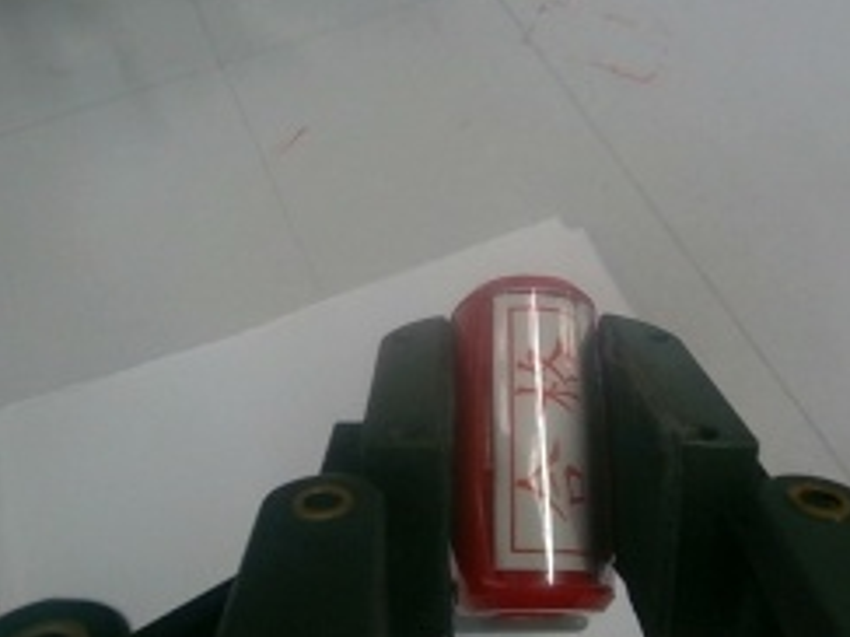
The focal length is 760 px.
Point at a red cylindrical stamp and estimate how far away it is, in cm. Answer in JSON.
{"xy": [526, 533], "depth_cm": 9.1}
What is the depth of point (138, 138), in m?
0.22
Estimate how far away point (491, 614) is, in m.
0.09
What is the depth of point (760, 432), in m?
0.17
